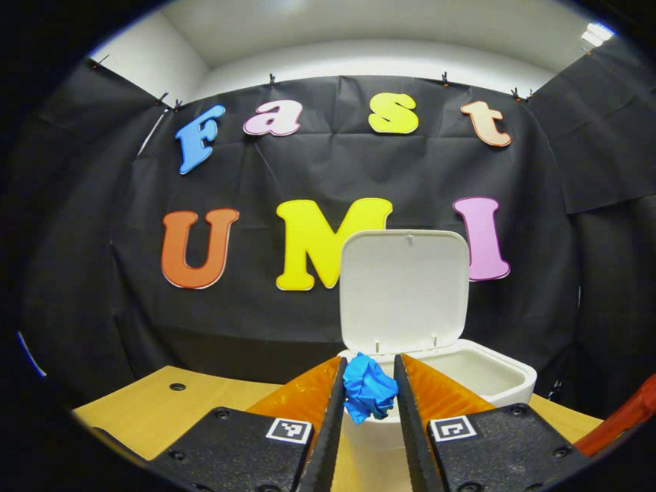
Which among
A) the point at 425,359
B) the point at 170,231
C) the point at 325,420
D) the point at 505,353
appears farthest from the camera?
the point at 170,231

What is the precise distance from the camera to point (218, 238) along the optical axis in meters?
0.678

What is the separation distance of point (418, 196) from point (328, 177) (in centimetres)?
27.6

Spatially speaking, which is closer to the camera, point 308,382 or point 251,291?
point 308,382

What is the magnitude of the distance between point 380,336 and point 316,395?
220 millimetres

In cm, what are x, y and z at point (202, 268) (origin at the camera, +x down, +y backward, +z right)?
(7.0, -65.6, -37.5)

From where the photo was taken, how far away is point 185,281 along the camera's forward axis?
2.123 ft

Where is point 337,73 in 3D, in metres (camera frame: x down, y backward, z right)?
(-0.865, -0.833, -0.004)

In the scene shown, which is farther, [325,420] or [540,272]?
[540,272]

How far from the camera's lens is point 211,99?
2.730ft

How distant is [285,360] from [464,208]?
27.82 inches

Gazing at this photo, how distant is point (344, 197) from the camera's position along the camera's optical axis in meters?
0.691

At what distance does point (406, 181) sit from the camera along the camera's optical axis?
70.0 cm

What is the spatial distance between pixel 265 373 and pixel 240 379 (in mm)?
92

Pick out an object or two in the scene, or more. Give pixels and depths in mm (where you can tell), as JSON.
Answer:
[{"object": "blue crumpled paper", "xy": [367, 389], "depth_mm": 103}, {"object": "white bin", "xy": [490, 376], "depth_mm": 202}, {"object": "can", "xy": [631, 410]}]

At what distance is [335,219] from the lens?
2.217ft

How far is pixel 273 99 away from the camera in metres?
0.811

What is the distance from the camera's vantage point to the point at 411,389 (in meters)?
0.090
